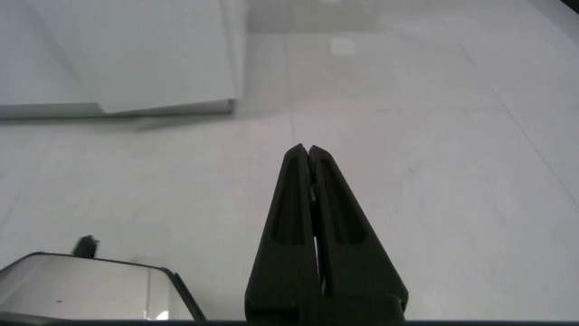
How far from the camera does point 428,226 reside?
727 mm

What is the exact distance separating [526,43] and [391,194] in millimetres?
1010

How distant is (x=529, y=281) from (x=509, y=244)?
0.274 feet

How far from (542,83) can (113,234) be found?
148.1 cm

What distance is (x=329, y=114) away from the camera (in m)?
0.96

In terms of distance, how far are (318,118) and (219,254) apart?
1.716 feet

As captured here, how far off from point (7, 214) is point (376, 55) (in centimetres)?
130.8

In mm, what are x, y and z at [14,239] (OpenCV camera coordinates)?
(-702, 193, 742)

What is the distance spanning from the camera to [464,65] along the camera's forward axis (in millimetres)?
1112

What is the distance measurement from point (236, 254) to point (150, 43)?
56.9 centimetres

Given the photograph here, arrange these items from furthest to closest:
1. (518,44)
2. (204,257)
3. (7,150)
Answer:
(518,44)
(7,150)
(204,257)

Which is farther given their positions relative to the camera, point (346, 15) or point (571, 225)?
point (346, 15)

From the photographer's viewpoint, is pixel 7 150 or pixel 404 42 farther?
pixel 404 42

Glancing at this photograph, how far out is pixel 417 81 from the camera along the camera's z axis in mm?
1062

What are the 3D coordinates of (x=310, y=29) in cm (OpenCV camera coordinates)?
(10.4, -60.1, 129.5)

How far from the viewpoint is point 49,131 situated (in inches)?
37.74

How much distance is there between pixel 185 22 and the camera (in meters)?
0.69

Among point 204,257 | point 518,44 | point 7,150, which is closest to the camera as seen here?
point 204,257

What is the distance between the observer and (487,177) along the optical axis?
809 millimetres

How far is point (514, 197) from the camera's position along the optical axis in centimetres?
76.7

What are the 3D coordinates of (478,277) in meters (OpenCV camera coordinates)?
(0.431, 0.256, 0.652)

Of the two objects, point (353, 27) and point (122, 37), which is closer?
point (122, 37)

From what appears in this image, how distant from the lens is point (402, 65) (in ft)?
3.67
